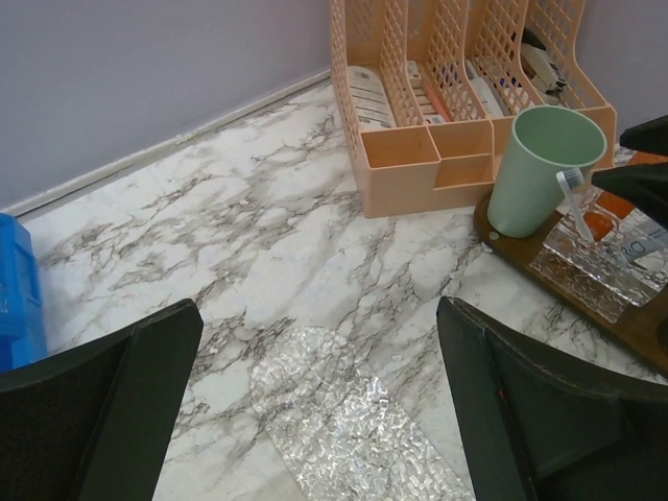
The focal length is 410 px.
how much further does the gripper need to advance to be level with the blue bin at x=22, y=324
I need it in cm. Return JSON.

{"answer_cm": 12}

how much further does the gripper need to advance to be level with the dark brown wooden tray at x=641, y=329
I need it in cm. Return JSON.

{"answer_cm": 12}

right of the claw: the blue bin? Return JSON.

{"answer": false}

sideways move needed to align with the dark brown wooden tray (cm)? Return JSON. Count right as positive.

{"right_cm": 32}

